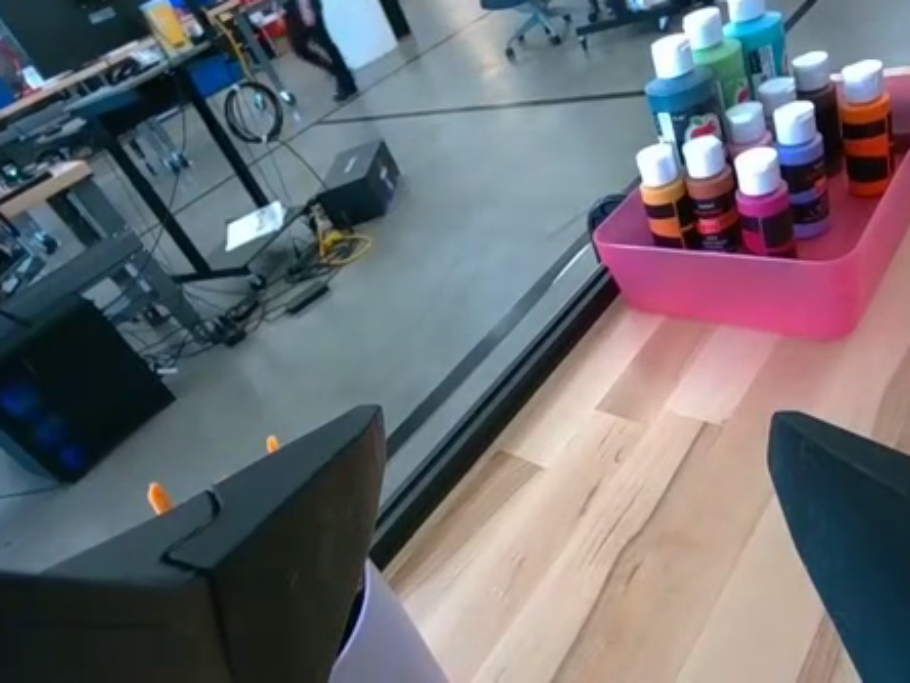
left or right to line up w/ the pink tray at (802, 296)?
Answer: right
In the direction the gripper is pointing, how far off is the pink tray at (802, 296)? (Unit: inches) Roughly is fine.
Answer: 11 in
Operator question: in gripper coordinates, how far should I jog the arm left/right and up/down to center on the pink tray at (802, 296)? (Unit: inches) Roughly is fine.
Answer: right 6 in; down 3 in
